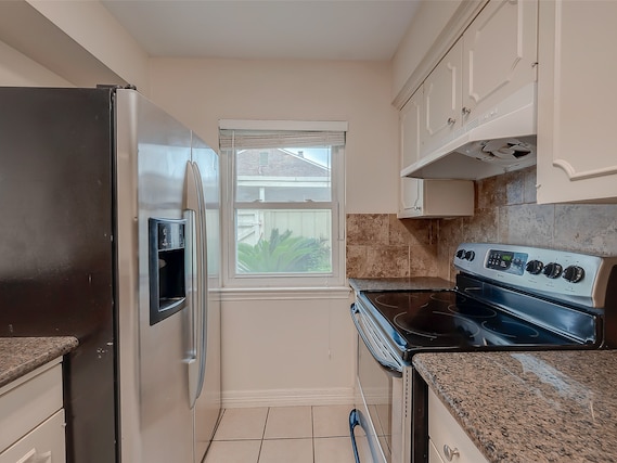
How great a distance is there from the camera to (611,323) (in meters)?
0.91

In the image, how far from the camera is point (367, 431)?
1465 millimetres

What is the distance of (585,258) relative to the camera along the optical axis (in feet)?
3.16

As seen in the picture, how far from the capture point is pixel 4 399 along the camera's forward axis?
82cm

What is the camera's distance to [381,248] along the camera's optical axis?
2179 millimetres

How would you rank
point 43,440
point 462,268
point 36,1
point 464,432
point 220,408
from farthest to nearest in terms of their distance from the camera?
point 220,408 > point 462,268 > point 36,1 > point 43,440 > point 464,432

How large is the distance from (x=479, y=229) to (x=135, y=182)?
1.68 meters

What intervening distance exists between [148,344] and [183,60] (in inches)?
75.0

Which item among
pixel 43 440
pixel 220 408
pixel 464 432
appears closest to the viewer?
pixel 464 432

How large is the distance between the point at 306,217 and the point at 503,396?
1.71 meters

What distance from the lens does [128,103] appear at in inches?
40.2

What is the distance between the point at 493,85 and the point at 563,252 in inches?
24.5

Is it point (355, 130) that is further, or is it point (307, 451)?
point (355, 130)

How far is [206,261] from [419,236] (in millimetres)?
1454

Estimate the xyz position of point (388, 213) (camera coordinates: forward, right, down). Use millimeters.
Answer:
(2190, 571, -131)

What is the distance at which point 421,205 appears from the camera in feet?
5.74

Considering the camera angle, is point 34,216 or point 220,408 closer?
point 34,216

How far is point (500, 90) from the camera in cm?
103

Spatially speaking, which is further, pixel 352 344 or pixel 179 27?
pixel 352 344

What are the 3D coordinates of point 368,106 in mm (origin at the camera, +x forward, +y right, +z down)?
(2172, 421, -878)

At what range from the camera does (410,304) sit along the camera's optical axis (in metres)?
1.49

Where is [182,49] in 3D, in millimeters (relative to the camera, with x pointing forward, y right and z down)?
(2017, -817, -1185)

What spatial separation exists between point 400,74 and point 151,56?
1664 mm
